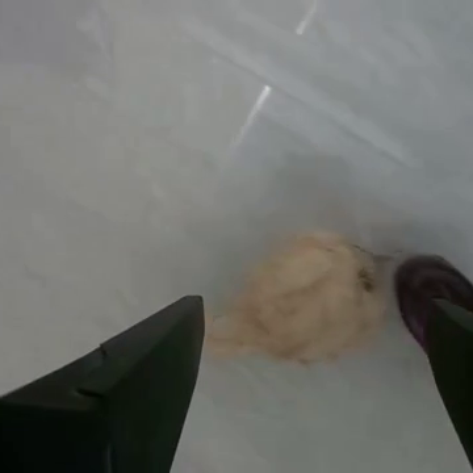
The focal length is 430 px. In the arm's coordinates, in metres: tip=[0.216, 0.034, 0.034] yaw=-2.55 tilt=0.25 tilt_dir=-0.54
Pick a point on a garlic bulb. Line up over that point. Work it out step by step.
Garlic bulb: at (297, 301)
Going straight down, the gripper lands at: (318, 303)
Error right in the picture ≈ -0.005 m
Error up in the picture ≈ 0.001 m
Picture right, in the arm's axes = (cos(yaw), sin(yaw)) = (cos(-2.55), sin(-2.55)) = (-0.830, -0.558)
Picture up, in the arm's axes = (-sin(yaw), cos(yaw)) = (0.558, -0.830)
Move = error right · picture right + error up · picture up = -0.005 · (-0.830, -0.558) + 0.001 · (0.558, -0.830) = (0.005, 0.002) m
Goal = tip + move = (0.216, 0.034) + (0.005, 0.002) = (0.221, 0.036) m
Distance to move = √(0.005² + 0.002²) = 0.005 m
Lined up before the move (within 0.02 m)? 0.005 < 0.02, so yes
